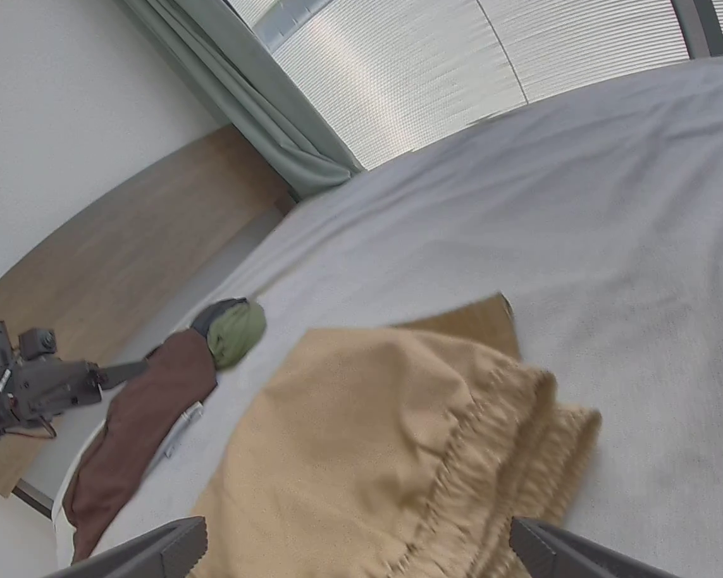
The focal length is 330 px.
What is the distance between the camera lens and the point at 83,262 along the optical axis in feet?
2.60

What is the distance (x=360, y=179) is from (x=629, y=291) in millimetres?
1055

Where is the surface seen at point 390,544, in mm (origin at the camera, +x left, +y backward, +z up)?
(-13, -113, -108)

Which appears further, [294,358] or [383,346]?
[294,358]

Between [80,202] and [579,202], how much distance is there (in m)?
1.24

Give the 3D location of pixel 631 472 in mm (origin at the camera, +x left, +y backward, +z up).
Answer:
(-120, -103, -73)

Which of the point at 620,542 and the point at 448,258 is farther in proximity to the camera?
the point at 448,258

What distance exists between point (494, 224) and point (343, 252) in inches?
10.80

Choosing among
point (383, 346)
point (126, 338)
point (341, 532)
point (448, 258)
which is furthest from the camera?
point (126, 338)

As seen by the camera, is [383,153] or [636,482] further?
[383,153]

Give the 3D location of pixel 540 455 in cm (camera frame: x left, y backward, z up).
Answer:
(-8.2, -12.4, -7.1)

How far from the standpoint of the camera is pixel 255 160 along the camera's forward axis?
4.470 feet

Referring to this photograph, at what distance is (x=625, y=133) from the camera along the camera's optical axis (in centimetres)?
37.9

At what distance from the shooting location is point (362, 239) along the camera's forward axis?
1.860ft

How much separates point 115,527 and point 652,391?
0.56 meters

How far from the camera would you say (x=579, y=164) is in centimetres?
37.4

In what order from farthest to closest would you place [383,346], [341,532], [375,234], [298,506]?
[375,234] → [383,346] → [298,506] → [341,532]

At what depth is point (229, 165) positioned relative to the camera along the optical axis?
4.159 ft

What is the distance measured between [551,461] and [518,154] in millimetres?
527

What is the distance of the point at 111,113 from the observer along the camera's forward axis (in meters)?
0.97

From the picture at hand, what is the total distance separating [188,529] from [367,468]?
111 millimetres

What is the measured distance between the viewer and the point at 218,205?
119.0 centimetres

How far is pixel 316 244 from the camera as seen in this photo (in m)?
0.69
